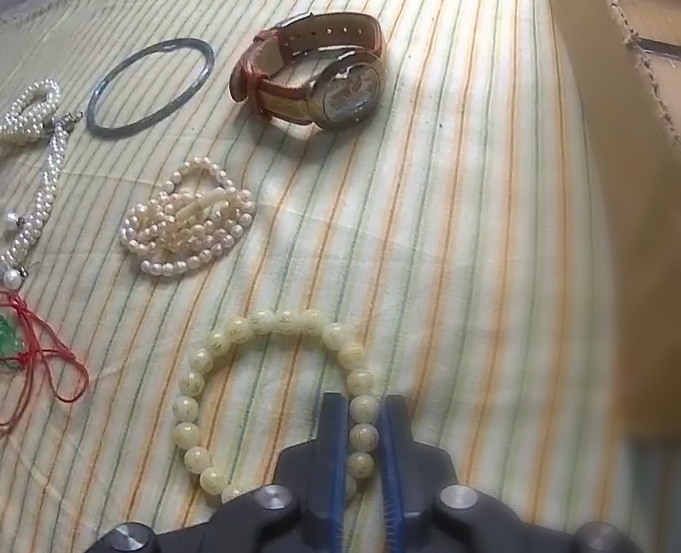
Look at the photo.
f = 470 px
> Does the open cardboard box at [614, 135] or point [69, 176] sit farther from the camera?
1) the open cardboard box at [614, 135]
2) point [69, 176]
2) point [69, 176]
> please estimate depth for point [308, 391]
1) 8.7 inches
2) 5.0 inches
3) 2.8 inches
2) 5.0 inches
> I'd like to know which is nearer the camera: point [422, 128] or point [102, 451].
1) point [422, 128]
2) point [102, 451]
2) point [102, 451]
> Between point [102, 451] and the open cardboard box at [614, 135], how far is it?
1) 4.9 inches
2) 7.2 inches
2) 7.2 inches
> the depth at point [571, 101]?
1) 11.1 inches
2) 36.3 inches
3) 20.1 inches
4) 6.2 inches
4) 6.2 inches
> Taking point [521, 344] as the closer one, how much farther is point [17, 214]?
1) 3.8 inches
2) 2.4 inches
2) 2.4 inches
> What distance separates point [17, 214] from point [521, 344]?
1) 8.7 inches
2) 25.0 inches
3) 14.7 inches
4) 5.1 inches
1) 8.7 inches
